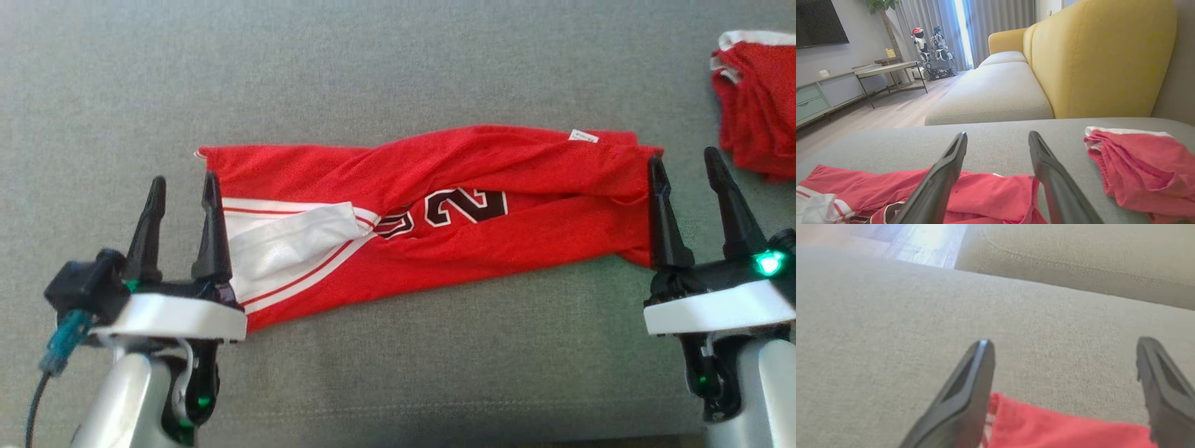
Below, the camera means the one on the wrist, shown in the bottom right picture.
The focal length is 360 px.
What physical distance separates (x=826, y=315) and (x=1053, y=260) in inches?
13.77

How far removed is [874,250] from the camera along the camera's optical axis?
1199 mm

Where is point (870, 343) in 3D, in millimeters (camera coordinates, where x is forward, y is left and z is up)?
(289, 91, -5)

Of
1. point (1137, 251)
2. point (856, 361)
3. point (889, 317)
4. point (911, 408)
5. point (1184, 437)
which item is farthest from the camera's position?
point (1137, 251)

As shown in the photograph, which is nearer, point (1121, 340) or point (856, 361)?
point (856, 361)

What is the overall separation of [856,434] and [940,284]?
0.195 metres

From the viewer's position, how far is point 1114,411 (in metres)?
0.251

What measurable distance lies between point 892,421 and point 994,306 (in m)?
0.155

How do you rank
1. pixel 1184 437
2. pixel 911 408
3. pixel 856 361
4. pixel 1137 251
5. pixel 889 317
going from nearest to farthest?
1. pixel 1184 437
2. pixel 911 408
3. pixel 856 361
4. pixel 889 317
5. pixel 1137 251

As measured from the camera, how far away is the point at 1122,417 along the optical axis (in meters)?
0.246

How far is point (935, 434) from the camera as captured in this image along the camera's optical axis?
7.7 cm

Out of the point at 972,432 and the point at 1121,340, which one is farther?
the point at 1121,340

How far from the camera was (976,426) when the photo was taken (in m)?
0.088

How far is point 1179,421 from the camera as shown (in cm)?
7.3

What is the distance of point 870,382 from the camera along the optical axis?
10.15 inches

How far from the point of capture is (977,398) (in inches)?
3.51

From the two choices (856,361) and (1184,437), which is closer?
(1184,437)

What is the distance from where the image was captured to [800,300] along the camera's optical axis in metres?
0.331

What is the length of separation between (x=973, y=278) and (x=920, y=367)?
0.547 ft

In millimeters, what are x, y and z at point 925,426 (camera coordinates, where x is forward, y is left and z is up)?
(79, 14, -19)

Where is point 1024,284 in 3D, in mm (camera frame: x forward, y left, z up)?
(423, -34, 60)

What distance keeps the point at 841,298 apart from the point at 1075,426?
0.776 feet

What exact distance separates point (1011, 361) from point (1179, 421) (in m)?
0.213
